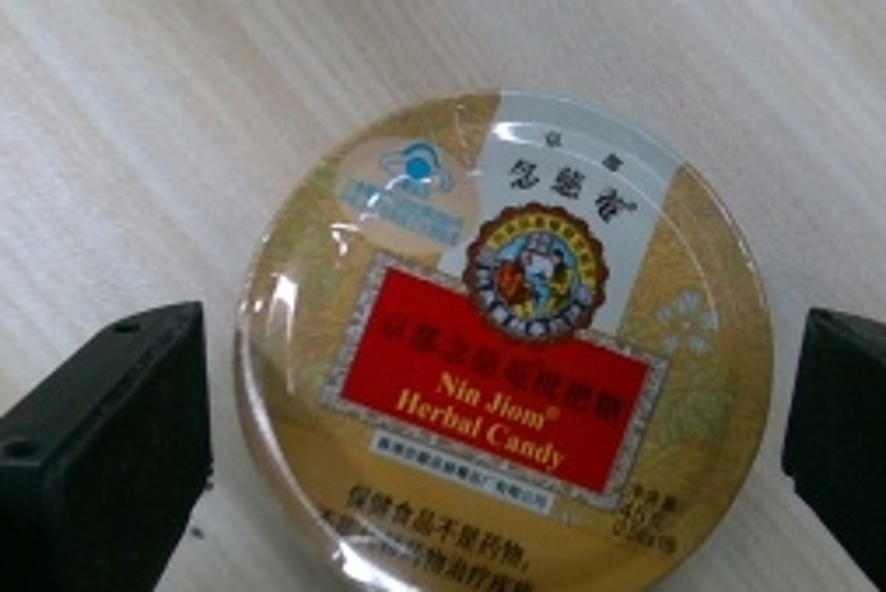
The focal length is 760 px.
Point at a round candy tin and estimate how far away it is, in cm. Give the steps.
Position in the image: (502, 313)
Edges: (239, 359), (768, 359)
Span in the image = 768 - 239 = 529 px
Actual span ~ 6.8 cm
Depth = focal length * actual span / span in the image = 760 * 6.8 / 529 = 9.8 cm
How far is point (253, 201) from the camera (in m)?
0.12
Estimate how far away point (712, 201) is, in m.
0.10
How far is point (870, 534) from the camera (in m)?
0.08
